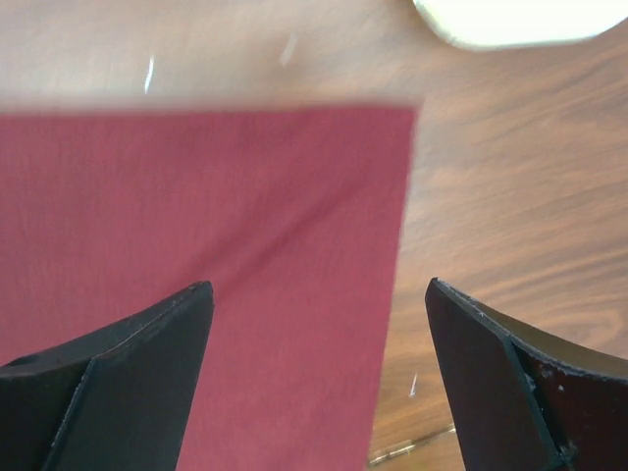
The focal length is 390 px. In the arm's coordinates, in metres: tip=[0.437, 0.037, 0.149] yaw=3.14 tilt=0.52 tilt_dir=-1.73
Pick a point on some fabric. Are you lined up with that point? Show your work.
Fabric: at (276, 206)
Spot straight below the gripper: (303, 199)
Offset right in the image: about -0.020 m
Offset up in the image: about -0.004 m
Image right, in the arm's axes = (cos(yaw), sin(yaw)) = (cos(3.14), sin(3.14)) = (-1.000, 0.002)
Image up, in the arm's axes = (-sin(yaw), cos(yaw)) = (-0.002, -1.000)
Move = offset right * image right + offset up * image up = -0.020 * (-1.000, 0.002) + (-0.004) * (-0.002, -1.000) = (0.020, 0.004) m
Target = tip + move = (0.437, 0.037) + (0.020, 0.004) = (0.457, 0.041) m
Length of the move = sqrt(0.020^2 + 0.004^2) = 0.02040 m
Lined up (within 0.02 m)? 0.02040 >= 0.02, so no
